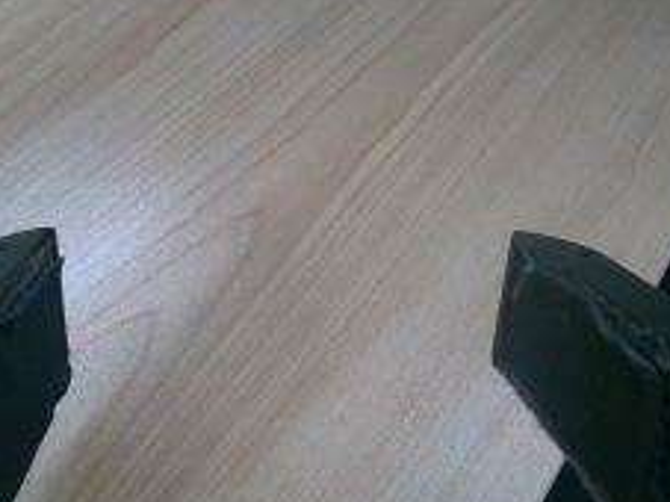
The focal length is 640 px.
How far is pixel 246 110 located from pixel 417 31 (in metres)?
0.07

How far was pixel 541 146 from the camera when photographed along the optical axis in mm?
212

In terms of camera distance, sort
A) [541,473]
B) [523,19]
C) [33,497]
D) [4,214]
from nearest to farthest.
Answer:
1. [33,497]
2. [4,214]
3. [541,473]
4. [523,19]

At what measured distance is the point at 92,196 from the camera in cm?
15.4

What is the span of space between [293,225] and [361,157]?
0.03 metres

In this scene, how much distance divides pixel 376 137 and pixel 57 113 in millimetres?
89

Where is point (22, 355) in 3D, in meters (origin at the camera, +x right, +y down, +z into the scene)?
(-0.045, 0.015, 0.086)

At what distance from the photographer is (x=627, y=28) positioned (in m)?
0.25

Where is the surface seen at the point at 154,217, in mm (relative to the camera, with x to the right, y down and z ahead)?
(-46, -9, 158)

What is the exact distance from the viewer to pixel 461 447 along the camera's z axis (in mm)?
161

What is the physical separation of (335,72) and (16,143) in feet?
0.31

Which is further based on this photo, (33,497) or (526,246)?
(33,497)

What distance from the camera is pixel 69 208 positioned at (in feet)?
0.50

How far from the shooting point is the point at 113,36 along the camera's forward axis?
0.577 feet

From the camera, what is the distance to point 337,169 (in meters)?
0.18

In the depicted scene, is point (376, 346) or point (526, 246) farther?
point (376, 346)

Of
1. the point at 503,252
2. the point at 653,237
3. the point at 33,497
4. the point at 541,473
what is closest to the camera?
the point at 33,497

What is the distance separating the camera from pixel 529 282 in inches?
3.92

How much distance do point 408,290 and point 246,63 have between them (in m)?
0.08

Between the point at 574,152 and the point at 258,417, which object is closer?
the point at 258,417

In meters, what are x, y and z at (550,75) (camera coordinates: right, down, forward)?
(0.070, -0.058, 0.227)

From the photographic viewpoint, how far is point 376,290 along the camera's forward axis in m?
0.17

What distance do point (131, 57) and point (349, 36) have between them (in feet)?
0.23
